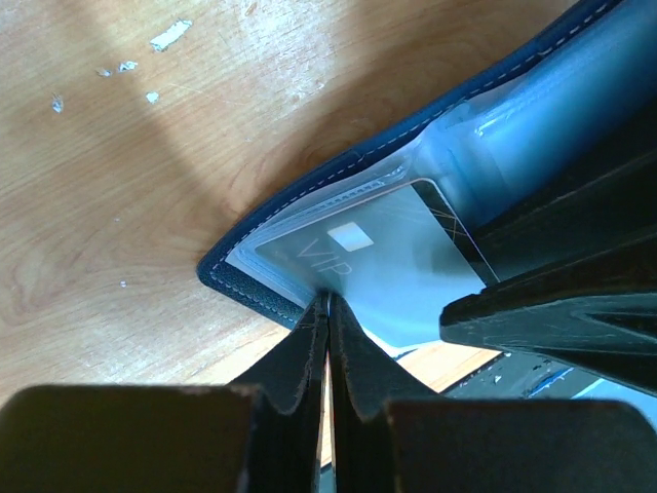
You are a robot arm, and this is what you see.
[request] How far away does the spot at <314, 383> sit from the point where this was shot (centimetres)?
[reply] 7.9 cm
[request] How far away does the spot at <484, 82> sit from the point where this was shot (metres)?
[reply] 0.114 m
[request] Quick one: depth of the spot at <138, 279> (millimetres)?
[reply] 119 mm
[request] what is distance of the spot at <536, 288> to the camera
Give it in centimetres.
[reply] 9.7 cm
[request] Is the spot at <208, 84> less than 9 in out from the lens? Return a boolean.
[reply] true
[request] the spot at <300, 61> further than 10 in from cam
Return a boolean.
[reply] false
